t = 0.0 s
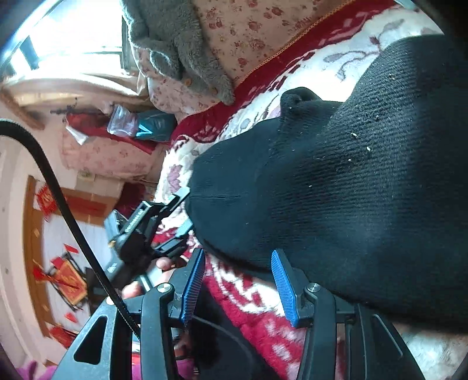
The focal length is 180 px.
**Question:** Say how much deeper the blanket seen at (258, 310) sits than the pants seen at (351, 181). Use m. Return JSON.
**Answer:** {"estimate_m": 0.093}

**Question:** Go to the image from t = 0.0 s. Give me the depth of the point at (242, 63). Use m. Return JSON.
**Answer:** {"estimate_m": 0.336}

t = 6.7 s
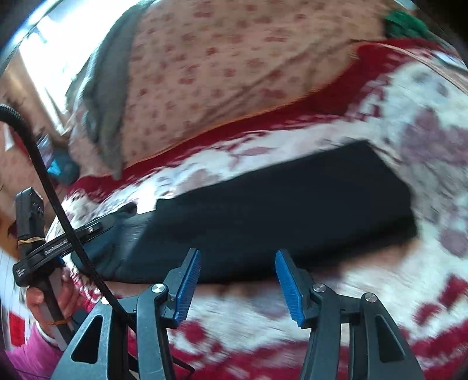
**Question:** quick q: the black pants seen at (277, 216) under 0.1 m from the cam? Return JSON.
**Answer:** {"estimate": false}

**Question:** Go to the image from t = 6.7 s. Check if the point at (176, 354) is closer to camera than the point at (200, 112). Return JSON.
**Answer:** {"estimate": true}

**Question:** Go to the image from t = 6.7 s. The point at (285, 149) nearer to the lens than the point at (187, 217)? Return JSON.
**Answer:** {"estimate": false}

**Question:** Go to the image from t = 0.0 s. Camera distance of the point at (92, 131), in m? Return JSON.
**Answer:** {"estimate_m": 0.898}

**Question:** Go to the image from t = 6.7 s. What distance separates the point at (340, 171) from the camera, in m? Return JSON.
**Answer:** {"estimate_m": 0.152}

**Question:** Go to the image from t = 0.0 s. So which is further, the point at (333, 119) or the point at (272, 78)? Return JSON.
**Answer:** {"estimate": "point at (272, 78)"}

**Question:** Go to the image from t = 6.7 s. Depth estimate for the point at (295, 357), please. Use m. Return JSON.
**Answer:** {"estimate_m": 0.098}

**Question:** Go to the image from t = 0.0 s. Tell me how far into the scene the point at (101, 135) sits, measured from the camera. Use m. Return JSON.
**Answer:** {"estimate_m": 0.955}

